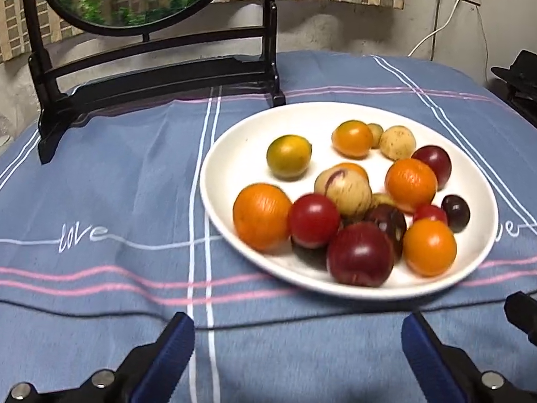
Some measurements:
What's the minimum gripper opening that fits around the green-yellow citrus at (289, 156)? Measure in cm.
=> It measures about 3.8 cm.
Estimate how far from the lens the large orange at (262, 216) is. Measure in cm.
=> It's 19.4 cm away.
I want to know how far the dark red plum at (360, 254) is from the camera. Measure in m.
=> Roughly 0.169 m from the viewpoint.
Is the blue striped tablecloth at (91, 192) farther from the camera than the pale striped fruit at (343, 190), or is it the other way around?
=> The blue striped tablecloth lies farther out.
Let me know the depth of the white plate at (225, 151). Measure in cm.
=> About 28.0 cm from the camera.
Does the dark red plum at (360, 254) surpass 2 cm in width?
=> yes
